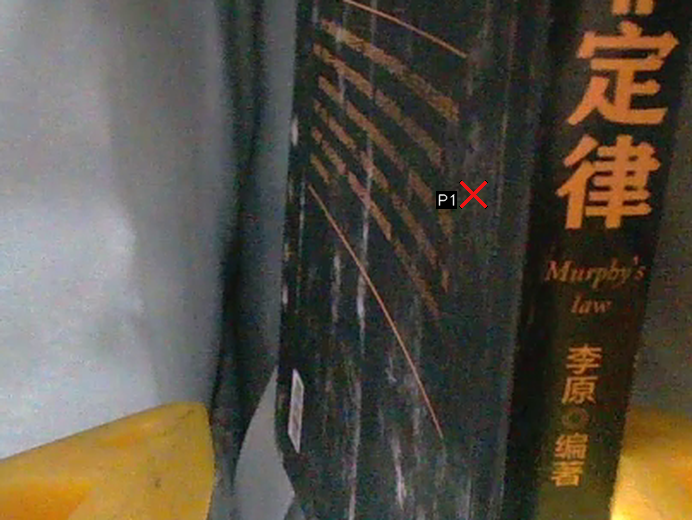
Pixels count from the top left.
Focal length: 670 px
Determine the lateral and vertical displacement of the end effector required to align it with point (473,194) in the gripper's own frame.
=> right: 0.009 m; up: 0.041 m
